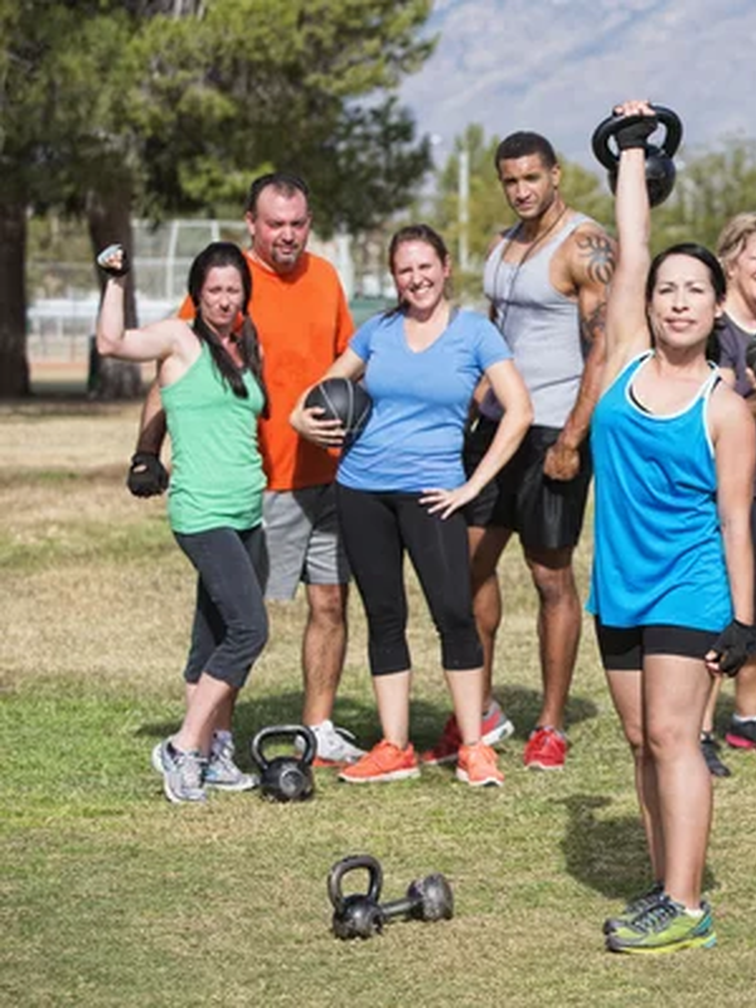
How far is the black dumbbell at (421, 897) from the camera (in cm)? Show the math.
Endpoints: (380, 907), (453, 894)
Physical span ≈ 21.4 cm
Span in pixels = √((453 − 380)² + (907 − 894)²) = 74 px
Focal length ≈ 3720 px
Distance = focal length × physical span ÷ span in pixels = 3720 × 21.4 ÷ 74 = 1075.8 cm
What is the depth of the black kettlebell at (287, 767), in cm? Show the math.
Endpoints: (284, 724), (284, 802)
Physical span ≈ 27.9 cm
Span in pixels = 802 − 724 = 78 px
Distance = focal length × physical span ÷ span in pixels = 3720 × 27.9 ÷ 78 = 1330.6 cm
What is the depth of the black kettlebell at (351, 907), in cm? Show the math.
Endpoints: (354, 854), (354, 939)
Physical span ≈ 24.0 cm
Span in pixels = 939 − 854 = 85 px
Distance = focal length × physical span ÷ span in pixels = 3720 × 24.0 ÷ 85 = 1050.4 cm
